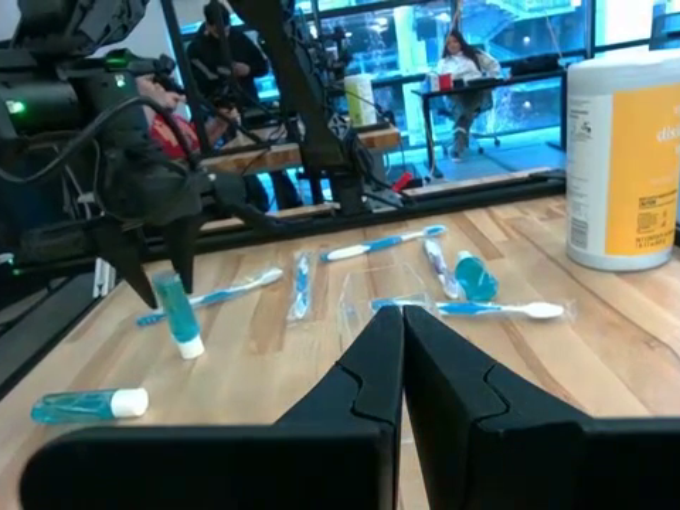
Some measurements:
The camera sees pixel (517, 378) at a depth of 7 centimetres.
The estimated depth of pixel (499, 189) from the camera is 77 centimetres.
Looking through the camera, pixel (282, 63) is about 60 centimetres away.
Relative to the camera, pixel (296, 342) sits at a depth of 46 centimetres.
